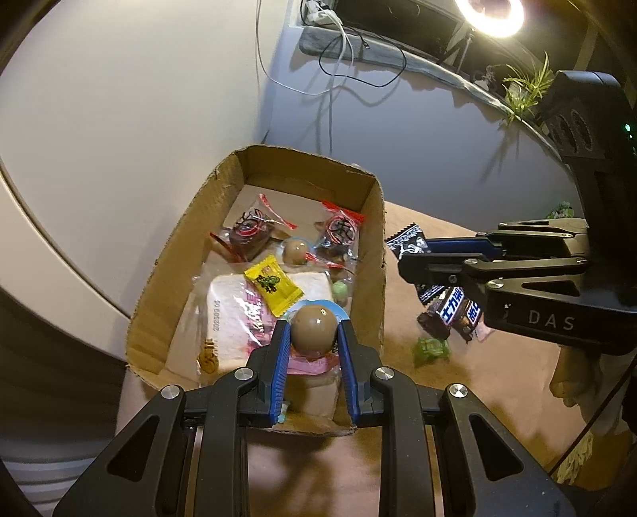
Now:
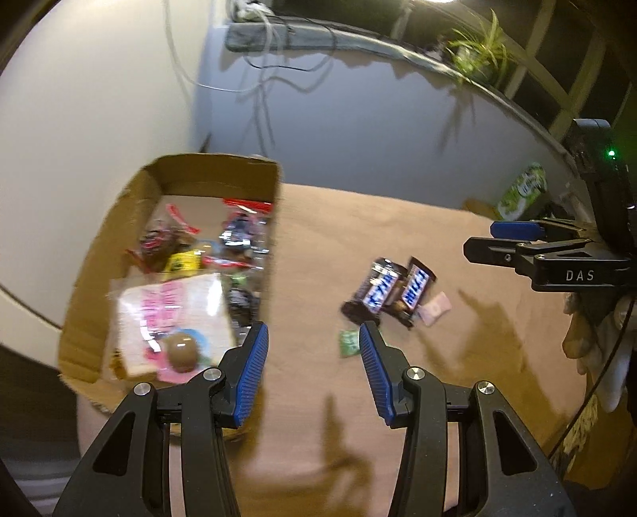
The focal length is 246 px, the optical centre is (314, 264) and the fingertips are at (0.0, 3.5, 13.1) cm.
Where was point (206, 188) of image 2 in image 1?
[293, 185]
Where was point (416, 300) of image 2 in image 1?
[476, 318]
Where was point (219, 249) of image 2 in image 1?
[314, 249]
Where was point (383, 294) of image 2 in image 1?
[454, 309]
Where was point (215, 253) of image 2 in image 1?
[312, 252]
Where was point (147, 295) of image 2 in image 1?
[243, 285]
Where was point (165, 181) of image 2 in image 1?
[251, 170]
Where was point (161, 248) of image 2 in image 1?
[254, 238]
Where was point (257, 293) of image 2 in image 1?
[350, 298]
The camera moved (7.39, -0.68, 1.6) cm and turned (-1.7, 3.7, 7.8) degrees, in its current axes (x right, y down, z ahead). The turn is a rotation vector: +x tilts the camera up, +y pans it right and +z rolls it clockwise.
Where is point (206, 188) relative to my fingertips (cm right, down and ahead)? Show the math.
Match in image 1: (293, 185)
Lens distortion: too large to triangulate
Estimated depth ≈ 26.6 cm
Right of the camera ≈ -13.0 cm
Down from the camera ≈ -9.2 cm
From the fingertips = (right, down, depth) - fingertips = (-13.0, -9.2, 26.6) - (0.0, 3.5, 13.1) = (-13.0, -12.7, 13.5) cm
Would the fingertips close on that exact spot? no
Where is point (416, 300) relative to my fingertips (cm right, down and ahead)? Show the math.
Match in image 1: (476, 318)
Lens distortion: too large to triangulate
Estimated depth ≈ 23.1 cm
Right of the camera ≈ 10.3 cm
Down from the camera ≈ 3.7 cm
From the fingertips = (right, down, depth) - fingertips = (10.3, 3.7, 23.1) - (0.0, 3.5, 13.1) = (10.3, 0.2, 10.0) cm
Would the fingertips close on that exact spot? no
